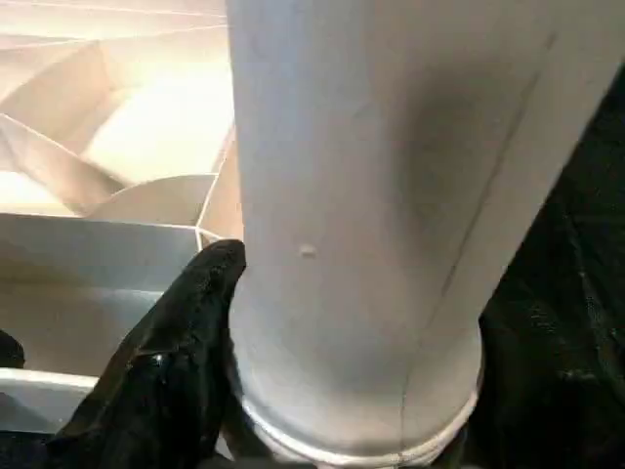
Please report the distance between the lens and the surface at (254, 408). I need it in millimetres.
80mm
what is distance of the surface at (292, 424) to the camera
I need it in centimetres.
7.8cm
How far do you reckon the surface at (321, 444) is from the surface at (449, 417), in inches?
1.1in
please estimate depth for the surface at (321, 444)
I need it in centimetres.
7.8cm
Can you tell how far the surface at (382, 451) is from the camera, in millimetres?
77mm
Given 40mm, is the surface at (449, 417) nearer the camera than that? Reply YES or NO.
NO
